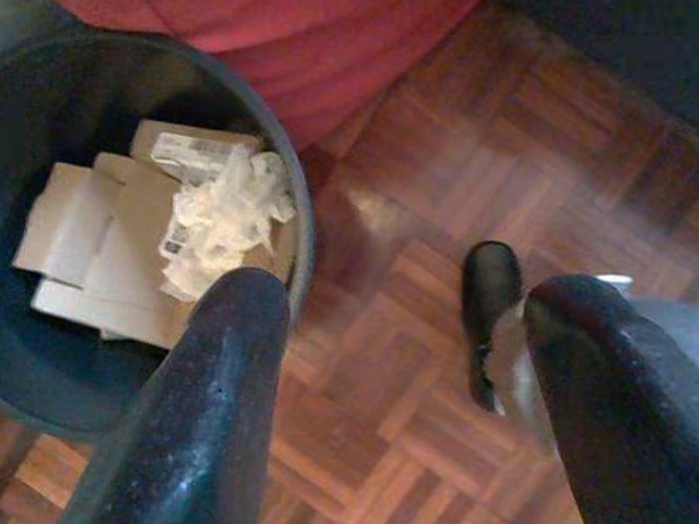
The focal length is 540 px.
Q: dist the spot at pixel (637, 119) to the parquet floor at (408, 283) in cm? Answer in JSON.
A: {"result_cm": 32.9}
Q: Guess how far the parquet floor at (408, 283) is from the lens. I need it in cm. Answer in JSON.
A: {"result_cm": 62.8}
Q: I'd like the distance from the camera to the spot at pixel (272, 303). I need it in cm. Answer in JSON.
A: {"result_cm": 8.8}
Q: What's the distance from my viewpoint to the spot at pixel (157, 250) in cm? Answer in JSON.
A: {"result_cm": 48.2}
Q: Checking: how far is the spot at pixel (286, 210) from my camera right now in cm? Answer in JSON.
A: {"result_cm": 44.8}
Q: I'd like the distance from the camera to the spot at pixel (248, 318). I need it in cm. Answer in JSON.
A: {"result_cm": 7.9}
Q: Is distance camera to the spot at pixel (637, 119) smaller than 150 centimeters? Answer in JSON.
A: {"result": true}
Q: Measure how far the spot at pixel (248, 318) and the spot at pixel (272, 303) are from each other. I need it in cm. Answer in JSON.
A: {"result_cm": 0.9}
